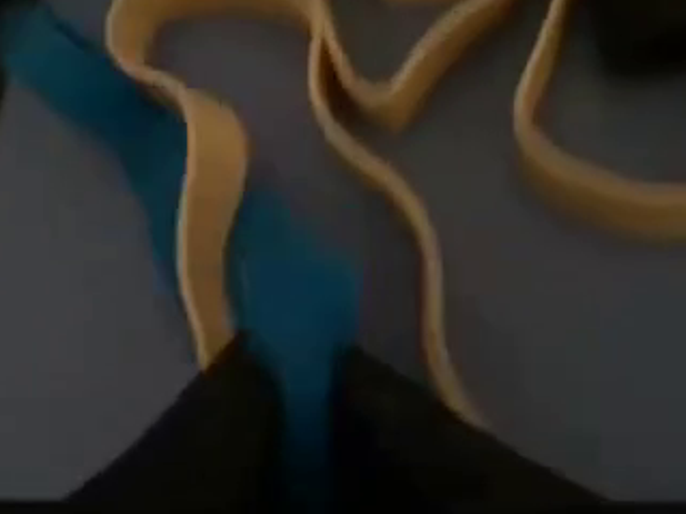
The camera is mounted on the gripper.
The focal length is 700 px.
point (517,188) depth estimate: 14.8 centimetres
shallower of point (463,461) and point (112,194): point (463,461)
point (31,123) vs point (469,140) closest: point (469,140)
